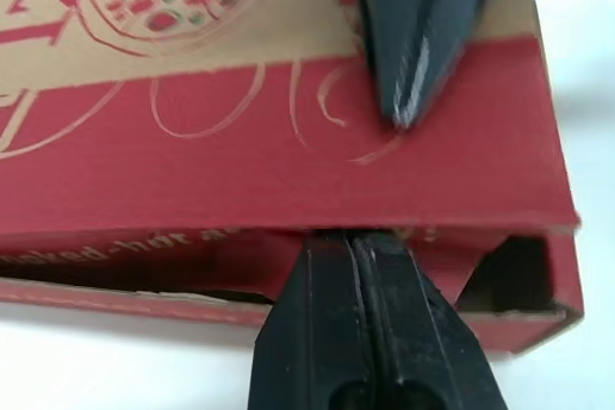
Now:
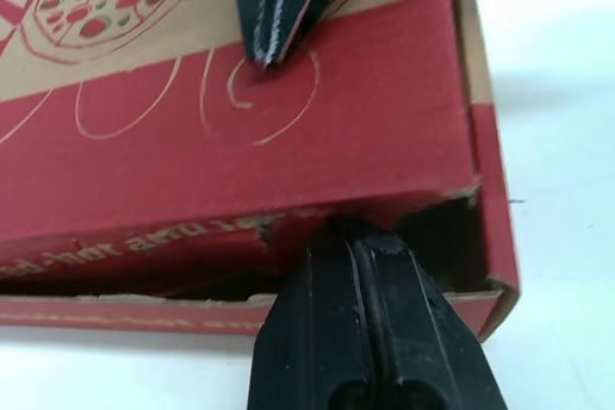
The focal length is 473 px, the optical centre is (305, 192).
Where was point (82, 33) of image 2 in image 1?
[150, 26]
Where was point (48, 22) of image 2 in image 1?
[108, 8]
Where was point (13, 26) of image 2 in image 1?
[69, 8]
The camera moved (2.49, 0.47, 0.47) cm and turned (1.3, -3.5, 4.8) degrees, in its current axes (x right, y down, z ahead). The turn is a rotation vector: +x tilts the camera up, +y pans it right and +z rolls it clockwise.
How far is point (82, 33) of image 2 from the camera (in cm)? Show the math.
Match in image 1: (150, 26)
Lens distortion: small
Corrected for the turn = (150, 26) rotated by (-1.3, 3.5, -4.8) degrees = (170, 53)
Disparity in x = 170 - 82 = 88 px
Pixels from centre = 170 - 305 = -135 px
Depth = (focal length * move right - pixels from centre * move ahead) / disparity = (473 * 2.49 - (-135) * 0.47) / 88 = (1177.77 - (-63.45)) / 88 = 1241.22 / 88 = 14.1 cm
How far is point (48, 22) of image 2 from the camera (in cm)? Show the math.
Match in image 1: (108, 8)
Lens distortion: small
Corrected for the turn = (108, 8) rotated by (-1.3, 3.5, -4.8) degrees = (129, 40)
Disparity in x = 129 - 48 = 81 px
Pixels from centre = 129 - 305 = -176 px
Depth = (focal length * move right - pixels from centre * move ahead) / disparity = (473 * 2.49 - (-176) * 0.47) / 81 = (1177.77 - (-82.72)) / 81 = 1260.49 / 81 = 15.6 cm
